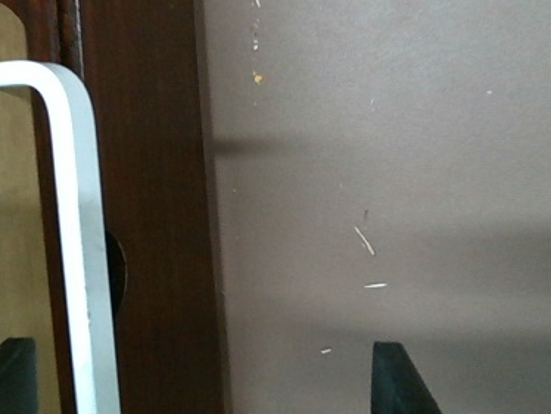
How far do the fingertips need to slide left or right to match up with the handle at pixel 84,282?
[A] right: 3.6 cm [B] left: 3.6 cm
B
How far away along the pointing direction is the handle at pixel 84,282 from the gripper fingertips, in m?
0.006 m
